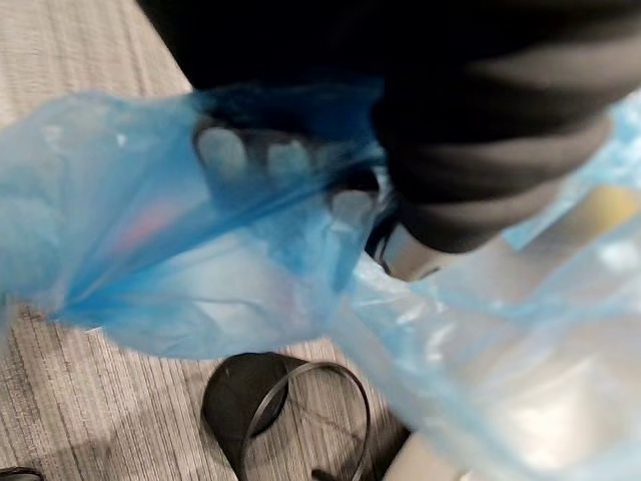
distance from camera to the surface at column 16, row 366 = 0.409 m
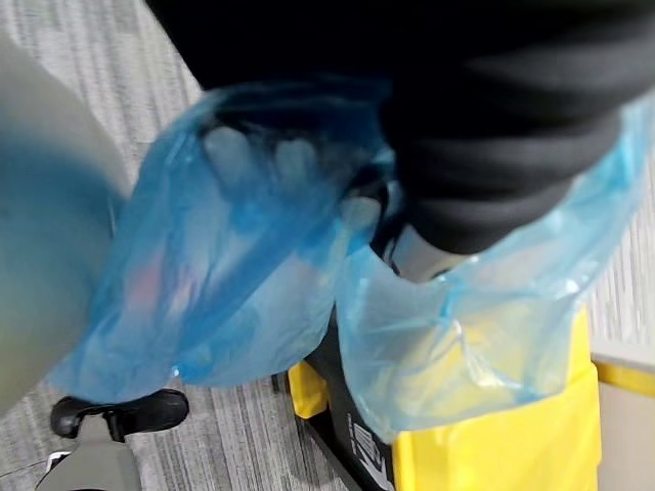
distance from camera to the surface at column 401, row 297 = 0.141 m
